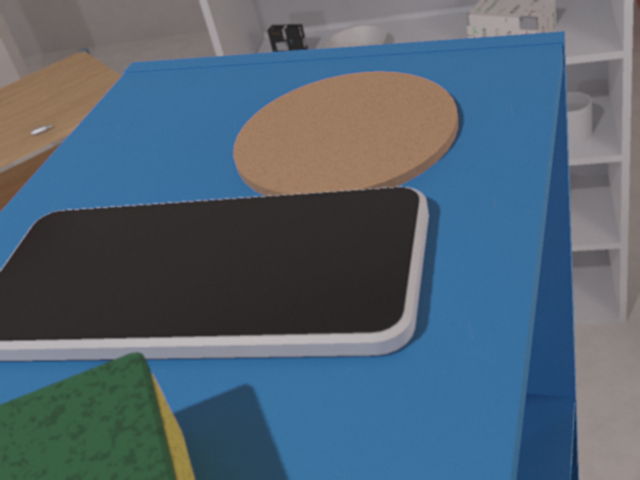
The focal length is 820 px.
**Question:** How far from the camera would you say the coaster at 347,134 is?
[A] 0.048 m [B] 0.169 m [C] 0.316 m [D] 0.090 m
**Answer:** C

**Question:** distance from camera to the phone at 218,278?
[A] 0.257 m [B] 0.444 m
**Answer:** A

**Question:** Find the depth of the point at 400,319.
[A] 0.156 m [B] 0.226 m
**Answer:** B

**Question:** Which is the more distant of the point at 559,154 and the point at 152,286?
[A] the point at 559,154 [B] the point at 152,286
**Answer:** A

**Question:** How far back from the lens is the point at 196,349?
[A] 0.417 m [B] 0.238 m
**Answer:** B

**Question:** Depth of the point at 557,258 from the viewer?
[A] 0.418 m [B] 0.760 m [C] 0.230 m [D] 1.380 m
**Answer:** A

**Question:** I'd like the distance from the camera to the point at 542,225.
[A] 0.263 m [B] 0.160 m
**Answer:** A

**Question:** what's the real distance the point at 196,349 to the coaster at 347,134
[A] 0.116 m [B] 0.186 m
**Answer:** A

